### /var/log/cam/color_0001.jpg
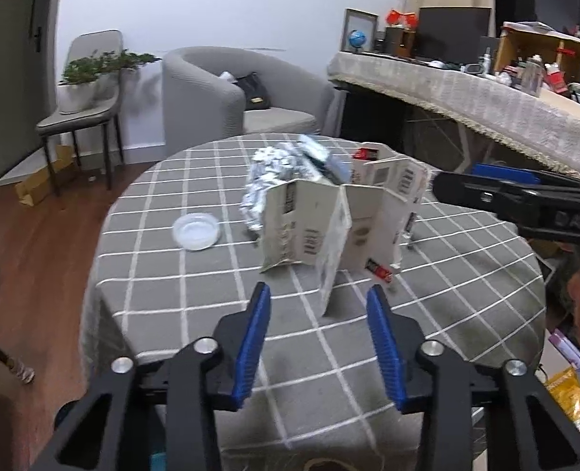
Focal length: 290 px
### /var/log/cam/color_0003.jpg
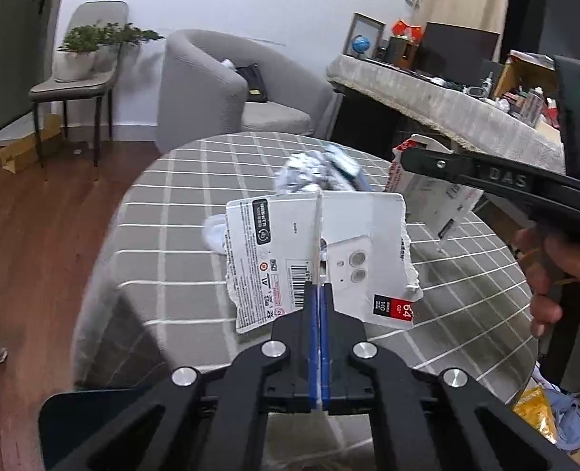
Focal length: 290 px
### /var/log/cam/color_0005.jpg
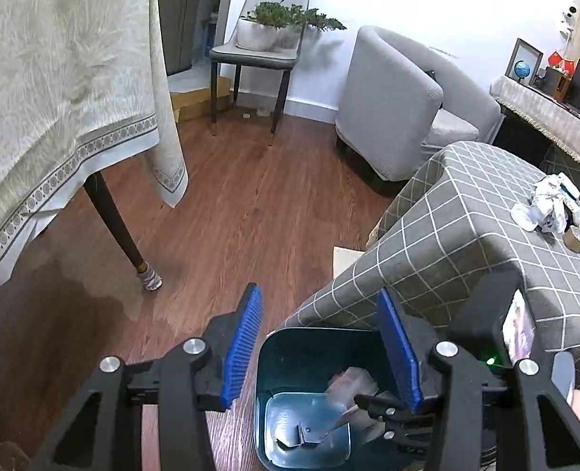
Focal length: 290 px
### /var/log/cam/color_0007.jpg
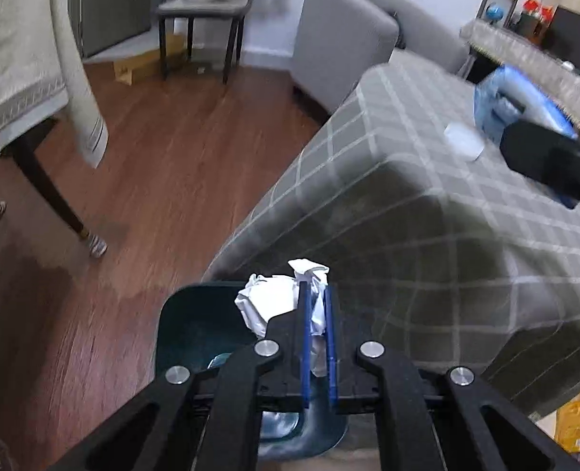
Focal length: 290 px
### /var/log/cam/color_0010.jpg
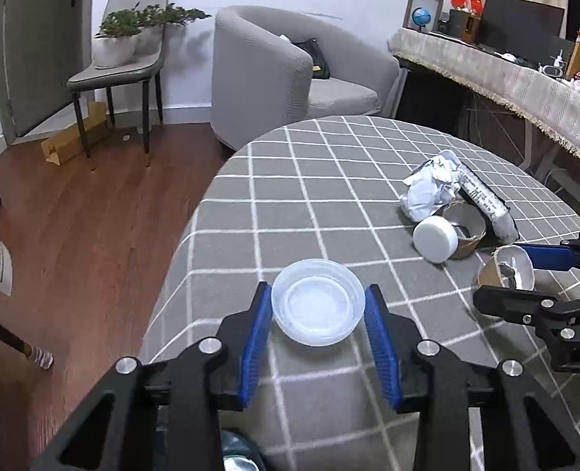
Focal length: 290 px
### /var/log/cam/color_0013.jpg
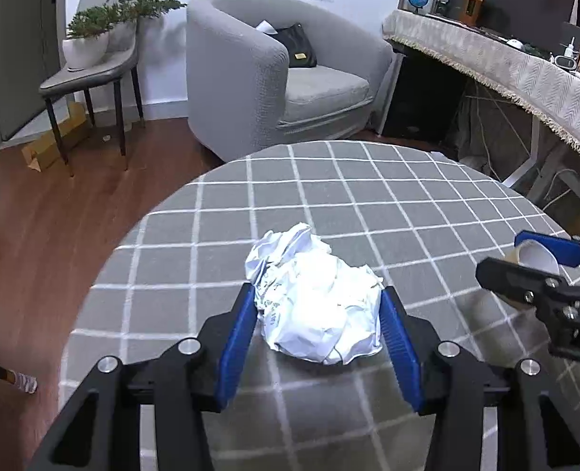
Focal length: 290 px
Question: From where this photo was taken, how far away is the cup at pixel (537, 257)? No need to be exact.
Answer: I'd estimate 6 inches.

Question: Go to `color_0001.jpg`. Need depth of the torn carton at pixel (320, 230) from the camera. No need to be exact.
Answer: It's about 8 inches away.

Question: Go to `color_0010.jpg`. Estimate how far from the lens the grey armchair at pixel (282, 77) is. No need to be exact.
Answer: Its depth is about 30 inches.

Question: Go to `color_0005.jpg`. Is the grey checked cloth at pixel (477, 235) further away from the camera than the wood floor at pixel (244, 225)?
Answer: no

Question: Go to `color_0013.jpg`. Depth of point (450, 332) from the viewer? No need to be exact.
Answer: Roughly 6 inches.

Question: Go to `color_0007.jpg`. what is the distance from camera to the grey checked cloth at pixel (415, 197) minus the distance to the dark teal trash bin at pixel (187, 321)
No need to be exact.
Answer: Close to -9 inches.

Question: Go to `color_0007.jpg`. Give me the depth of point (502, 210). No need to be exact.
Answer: 7 inches or so.

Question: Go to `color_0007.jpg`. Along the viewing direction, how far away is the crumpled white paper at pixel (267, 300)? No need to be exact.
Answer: Roughly 5 inches.

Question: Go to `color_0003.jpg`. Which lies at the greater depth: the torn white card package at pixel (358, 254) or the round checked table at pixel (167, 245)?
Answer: The round checked table is deeper.

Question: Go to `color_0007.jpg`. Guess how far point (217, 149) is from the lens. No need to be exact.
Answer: It's about 39 inches away.

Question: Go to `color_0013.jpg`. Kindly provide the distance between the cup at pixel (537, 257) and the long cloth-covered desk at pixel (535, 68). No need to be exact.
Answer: That's roughly 33 inches.

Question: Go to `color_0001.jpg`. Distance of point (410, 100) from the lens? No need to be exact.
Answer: Close to 42 inches.

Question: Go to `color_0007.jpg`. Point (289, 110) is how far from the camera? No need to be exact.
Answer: Estimated at 48 inches.

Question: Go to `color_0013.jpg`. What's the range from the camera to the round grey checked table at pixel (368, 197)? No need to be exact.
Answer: Approximately 9 inches.

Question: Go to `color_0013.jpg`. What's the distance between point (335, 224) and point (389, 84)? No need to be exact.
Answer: Approximately 53 inches.

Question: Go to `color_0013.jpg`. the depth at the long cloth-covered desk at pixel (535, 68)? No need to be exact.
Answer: The long cloth-covered desk at pixel (535, 68) sits about 21 inches away.

